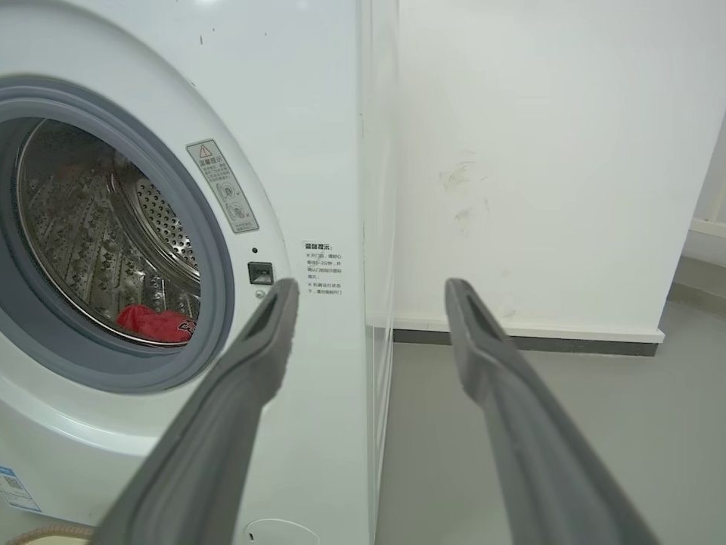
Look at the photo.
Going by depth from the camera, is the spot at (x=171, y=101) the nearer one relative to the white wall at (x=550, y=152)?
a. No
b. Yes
b

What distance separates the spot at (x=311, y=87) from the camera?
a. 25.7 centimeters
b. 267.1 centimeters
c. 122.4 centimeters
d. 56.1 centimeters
a

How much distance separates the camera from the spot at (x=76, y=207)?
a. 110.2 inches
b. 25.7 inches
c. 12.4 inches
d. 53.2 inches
b

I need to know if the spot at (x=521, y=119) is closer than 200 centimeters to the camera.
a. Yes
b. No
a

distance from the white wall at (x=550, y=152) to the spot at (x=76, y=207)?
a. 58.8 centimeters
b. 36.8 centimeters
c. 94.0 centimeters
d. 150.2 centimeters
c

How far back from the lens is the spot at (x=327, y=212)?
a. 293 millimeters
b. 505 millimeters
a

